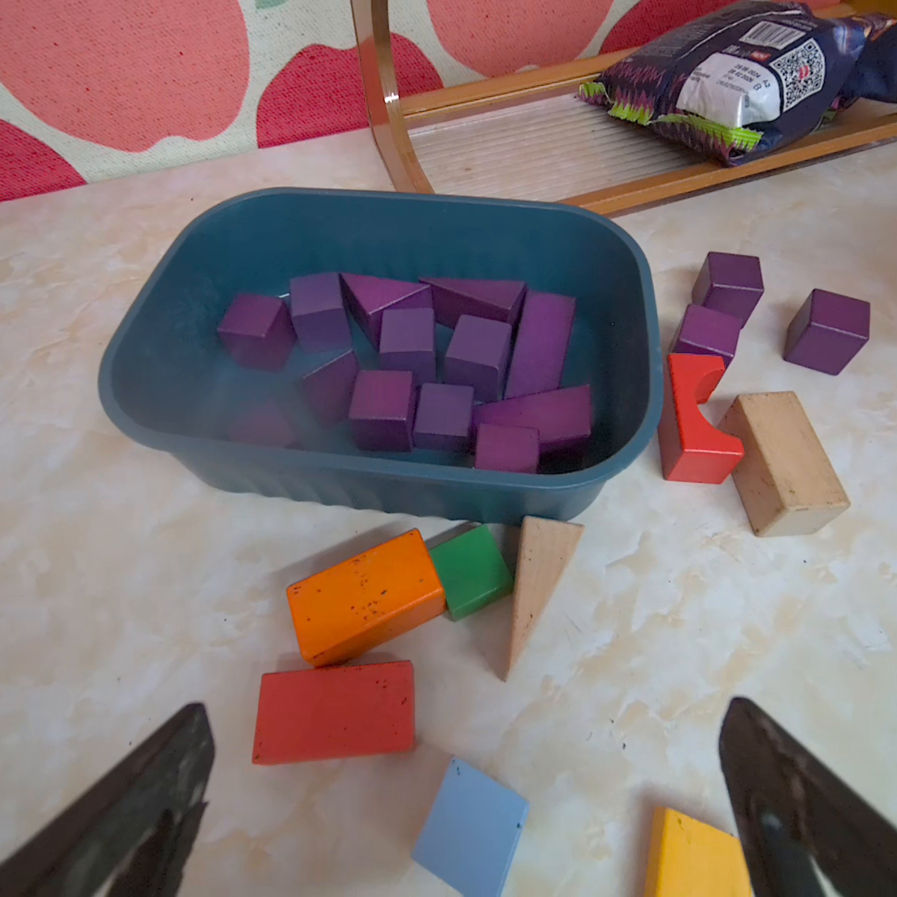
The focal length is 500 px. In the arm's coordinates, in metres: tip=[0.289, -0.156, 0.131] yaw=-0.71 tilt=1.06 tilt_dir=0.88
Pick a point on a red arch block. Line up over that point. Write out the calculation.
Red arch block: at (695, 418)
Spot straight below the gripper: (467, 756)
Offset right in the image ≈ 0.111 m
Offset up in the image ≈ 0.131 m
Image right, in the arm's axes = (cos(yaw), sin(yaw)) = (cos(-0.71), sin(-0.71)) = (0.758, -0.652)
Image up, in the arm's axes = (-sin(yaw), cos(yaw)) = (0.652, 0.758)
Move = offset right · image right + offset up · image up = 0.111 · (0.758, -0.652) + 0.131 · (0.652, 0.758) = (0.170, 0.027) m
Target = tip + move = (0.289, -0.156) + (0.170, 0.027) = (0.459, -0.129) m
Distance to move = √(0.170² + 0.027²) = 0.172 m
Lined up before moving (within 0.02 m)? 0.172 ≥ 0.02, so no
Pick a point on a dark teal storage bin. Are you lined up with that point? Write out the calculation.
Dark teal storage bin: at (140, 371)
Spot straight below the gripper: (467, 756)
Offset right in the image ≈ -0.152 m
Offset up in the image ≈ 0.143 m
Image right, in the arm's axes = (cos(yaw), sin(yaw)) = (cos(-0.71), sin(-0.71)) = (0.758, -0.652)
Image up, in the arm's axes = (-sin(yaw), cos(yaw)) = (0.652, 0.758)
Move = offset right · image right + offset up · image up = -0.152 · (0.758, -0.652) + 0.143 · (0.652, 0.758) = (-0.022, 0.207) m
Target = tip + move = (0.289, -0.156) + (-0.022, 0.207) = (0.267, 0.051) m
Distance to move = √((-0.022)² + 0.207²) = 0.208 m
Lined up (within 0.02 m)? 0.208 ≥ 0.02, so no
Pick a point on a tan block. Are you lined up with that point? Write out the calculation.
Tan block: at (784, 463)
Spot straight below the gripper: (467, 756)
Offset right in the image ≈ 0.143 m
Offset up in the image ≈ 0.106 m
Image right, in the arm's axes = (cos(yaw), sin(yaw)) = (cos(-0.71), sin(-0.71)) = (0.758, -0.652)
Image up, in the arm's axes = (-sin(yaw), cos(yaw)) = (0.652, 0.758)
Move = offset right · image right + offset up · image up = 0.143 · (0.758, -0.652) + 0.106 · (0.652, 0.758) = (0.178, -0.013) m
Target = tip + move = (0.289, -0.156) + (0.178, -0.013) = (0.467, -0.169) m
Distance to move = √(0.178² + (-0.013)²) = 0.178 m
Lined up (within 0.02 m)? 0.178 ≥ 0.02, so no
